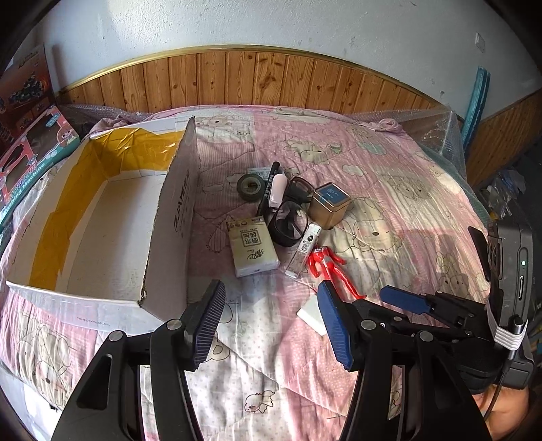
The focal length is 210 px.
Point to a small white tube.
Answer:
(305,248)

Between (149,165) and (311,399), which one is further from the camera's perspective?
(149,165)

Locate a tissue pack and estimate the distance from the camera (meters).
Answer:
(252, 246), 0.262 meters

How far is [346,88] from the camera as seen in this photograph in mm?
574

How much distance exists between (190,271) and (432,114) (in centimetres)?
104.6

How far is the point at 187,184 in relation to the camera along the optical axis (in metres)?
0.264

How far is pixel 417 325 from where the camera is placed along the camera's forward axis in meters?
0.107

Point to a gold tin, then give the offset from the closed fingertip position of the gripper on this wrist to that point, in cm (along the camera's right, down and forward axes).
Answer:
(328, 204), offset (8.5, -7.3, 16.4)

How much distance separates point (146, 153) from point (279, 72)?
486 mm

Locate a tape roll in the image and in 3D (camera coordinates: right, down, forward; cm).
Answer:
(250, 184), at (-3.5, -7.9, 35.9)

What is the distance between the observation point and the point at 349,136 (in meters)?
0.574

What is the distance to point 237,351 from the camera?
20.2cm

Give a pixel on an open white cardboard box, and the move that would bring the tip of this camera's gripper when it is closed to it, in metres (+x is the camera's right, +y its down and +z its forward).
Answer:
(176, 217), offset (-0.104, -0.049, 0.082)

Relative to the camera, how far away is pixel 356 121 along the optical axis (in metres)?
0.667

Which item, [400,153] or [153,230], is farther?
[400,153]

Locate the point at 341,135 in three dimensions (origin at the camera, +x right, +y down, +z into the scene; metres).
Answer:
(0.220, -0.293, 0.571)

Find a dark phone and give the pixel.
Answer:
(479,243)

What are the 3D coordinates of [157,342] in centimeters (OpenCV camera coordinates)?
(-4.3, 4.3, 6.2)

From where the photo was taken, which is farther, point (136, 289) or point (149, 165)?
point (149, 165)

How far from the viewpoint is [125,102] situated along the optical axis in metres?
0.494

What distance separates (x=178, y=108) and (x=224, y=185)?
1.475 feet

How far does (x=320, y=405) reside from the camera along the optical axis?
16.5 centimetres

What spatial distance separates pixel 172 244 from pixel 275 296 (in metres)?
0.136
